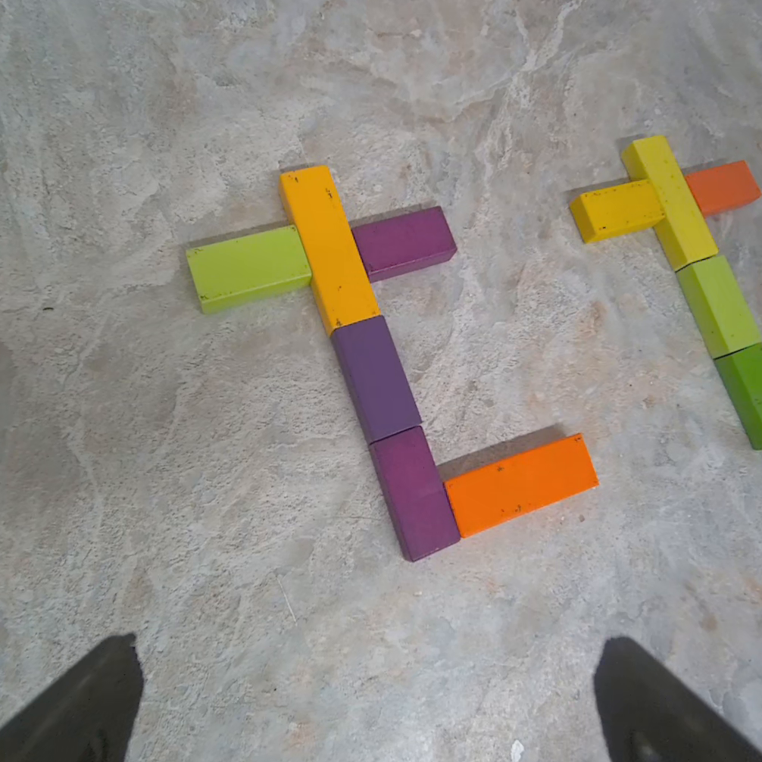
[INFO] hand lateral shift for the orange block seen at x=537, y=478 (cm; use signs: + is left): -8.7
[INFO] the purple block seen at x=420, y=512 L-R distance from jaws (cm; use signs: + is left): -2.3
[INFO] the yellow block seen at x=310, y=194 sideways correction (cm; positive means left): +3.5
[INFO] the yellow block seen at x=310, y=194 offset above or below gripper aim (wrist camera) (cm; positive means down): -4.1
[INFO] TCP to the purple block seen at x=420, y=512 along tool axis (cm): 13.2
